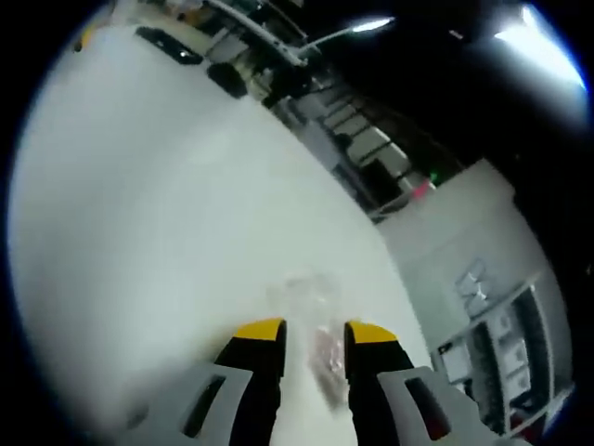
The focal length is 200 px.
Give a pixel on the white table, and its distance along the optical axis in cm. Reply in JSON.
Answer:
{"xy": [158, 232], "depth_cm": 8.3}

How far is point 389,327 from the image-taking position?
31.1 centimetres

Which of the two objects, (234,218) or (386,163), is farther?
(386,163)

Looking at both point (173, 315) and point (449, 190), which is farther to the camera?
point (449, 190)

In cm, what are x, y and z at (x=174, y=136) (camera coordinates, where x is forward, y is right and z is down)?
(12.1, -11.3, -7.9)

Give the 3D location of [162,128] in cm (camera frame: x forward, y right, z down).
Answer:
(11.3, -12.2, -8.5)

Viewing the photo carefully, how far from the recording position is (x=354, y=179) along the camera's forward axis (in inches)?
80.98

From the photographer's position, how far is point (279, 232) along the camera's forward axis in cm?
18.7

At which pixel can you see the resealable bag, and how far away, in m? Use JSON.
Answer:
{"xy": [314, 321], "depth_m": 0.156}

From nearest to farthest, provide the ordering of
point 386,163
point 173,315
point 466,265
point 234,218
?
point 173,315 → point 234,218 → point 466,265 → point 386,163

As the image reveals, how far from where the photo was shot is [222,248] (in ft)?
0.39

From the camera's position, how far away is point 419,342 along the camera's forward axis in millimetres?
506

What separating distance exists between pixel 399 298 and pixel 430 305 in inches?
23.24

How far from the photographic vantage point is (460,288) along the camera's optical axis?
5.711 feet

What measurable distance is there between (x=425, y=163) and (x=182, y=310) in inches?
152.78

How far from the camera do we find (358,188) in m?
2.16

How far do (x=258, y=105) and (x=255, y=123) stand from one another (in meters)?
0.13

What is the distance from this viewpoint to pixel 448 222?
6.391ft

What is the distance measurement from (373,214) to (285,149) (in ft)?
7.64
